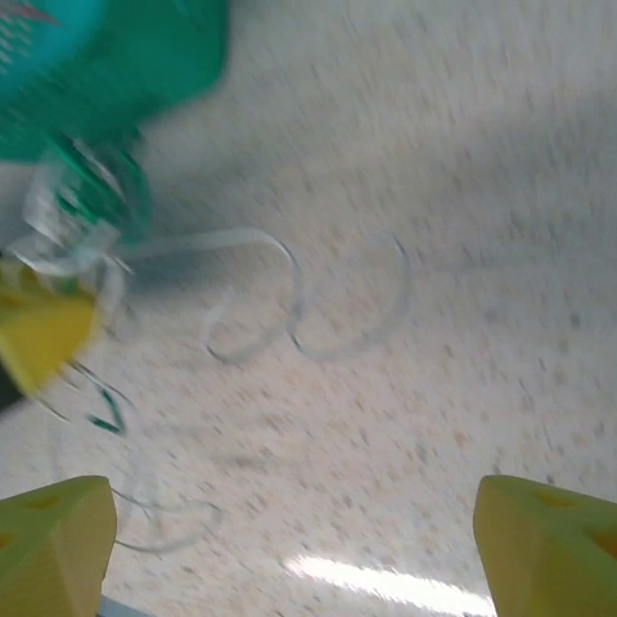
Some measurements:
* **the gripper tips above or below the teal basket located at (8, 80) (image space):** below
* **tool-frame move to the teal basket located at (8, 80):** left 0.12 metres / up 0.07 metres / forward 0.17 metres
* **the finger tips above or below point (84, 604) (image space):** above
